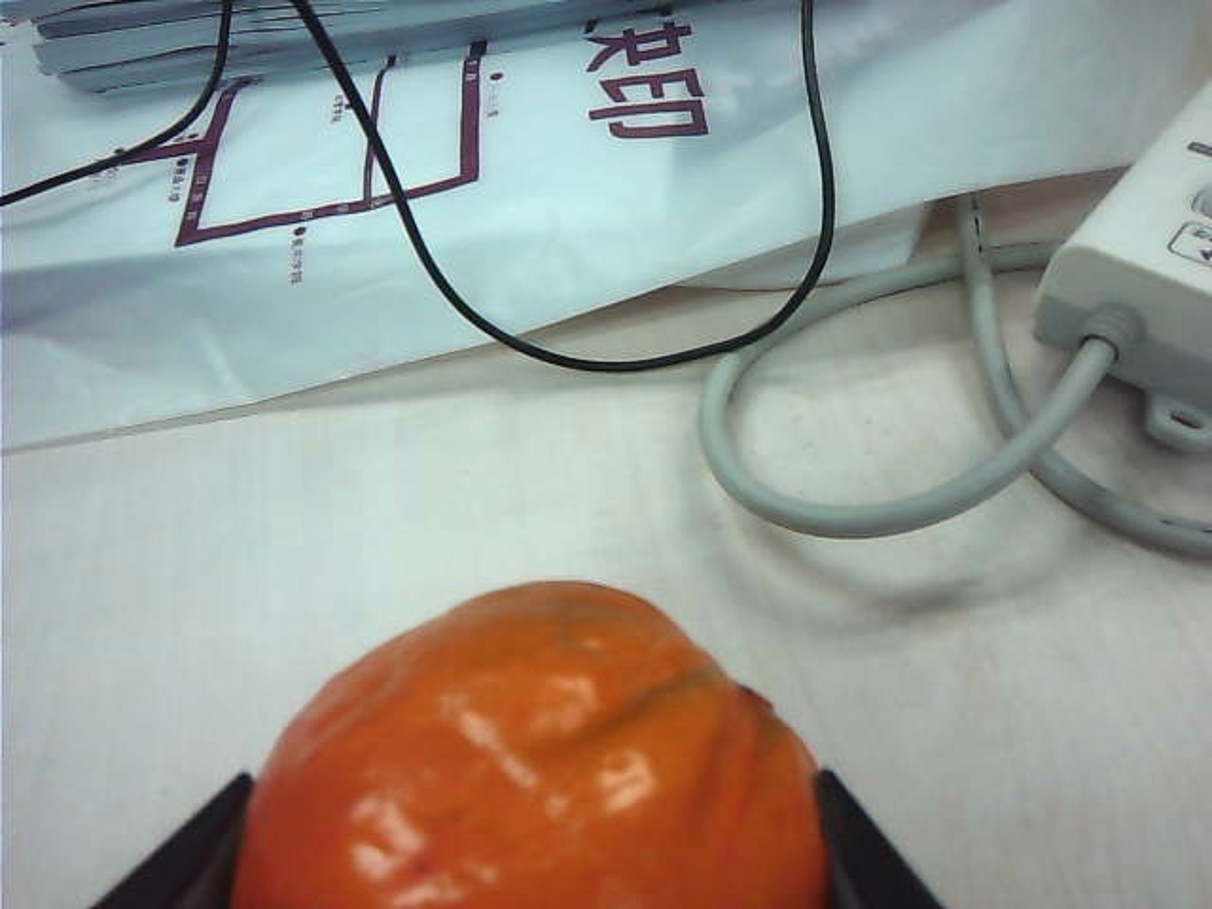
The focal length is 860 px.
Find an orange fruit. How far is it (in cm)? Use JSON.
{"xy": [544, 748], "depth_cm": 8.2}
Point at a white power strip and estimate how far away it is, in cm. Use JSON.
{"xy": [1139, 256], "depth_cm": 17.7}
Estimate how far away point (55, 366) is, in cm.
26.5
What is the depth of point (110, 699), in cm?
19.7
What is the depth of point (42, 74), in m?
0.331
